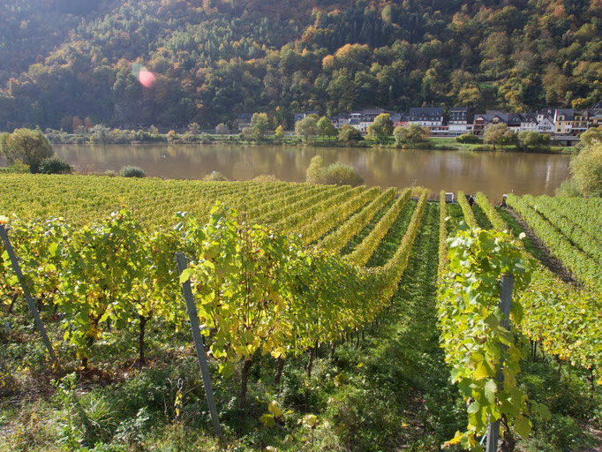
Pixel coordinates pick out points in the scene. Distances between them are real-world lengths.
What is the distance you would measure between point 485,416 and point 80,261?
15.3 feet

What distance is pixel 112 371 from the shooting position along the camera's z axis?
4723mm

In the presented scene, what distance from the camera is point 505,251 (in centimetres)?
246

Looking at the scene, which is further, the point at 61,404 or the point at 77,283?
the point at 77,283

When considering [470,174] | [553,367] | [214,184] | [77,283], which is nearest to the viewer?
[77,283]

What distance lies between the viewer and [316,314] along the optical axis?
16.7 ft

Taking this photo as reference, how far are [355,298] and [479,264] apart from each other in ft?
14.0

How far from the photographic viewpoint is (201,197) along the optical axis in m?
26.1

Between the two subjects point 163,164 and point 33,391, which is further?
point 163,164

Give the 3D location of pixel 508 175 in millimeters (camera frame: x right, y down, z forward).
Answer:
(28839, -7041, 44938)

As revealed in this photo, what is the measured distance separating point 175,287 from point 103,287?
37.0 inches

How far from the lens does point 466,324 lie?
9.24 feet

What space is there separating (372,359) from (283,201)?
1848 centimetres

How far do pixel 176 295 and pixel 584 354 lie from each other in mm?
6897

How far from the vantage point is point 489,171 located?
4753 centimetres

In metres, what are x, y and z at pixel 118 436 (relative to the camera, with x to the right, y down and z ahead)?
(-1.86, 2.15, 3.30)

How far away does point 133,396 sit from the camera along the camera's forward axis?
4.11 metres

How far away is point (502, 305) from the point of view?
2363 mm

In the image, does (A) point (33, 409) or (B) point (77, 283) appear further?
(B) point (77, 283)

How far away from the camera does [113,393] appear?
4164 mm

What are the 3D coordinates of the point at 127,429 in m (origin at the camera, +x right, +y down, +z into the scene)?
(-1.91, 2.24, 3.56)

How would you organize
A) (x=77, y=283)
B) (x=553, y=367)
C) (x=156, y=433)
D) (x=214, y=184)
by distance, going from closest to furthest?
(x=156, y=433)
(x=77, y=283)
(x=553, y=367)
(x=214, y=184)

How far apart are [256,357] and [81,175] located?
41839 millimetres
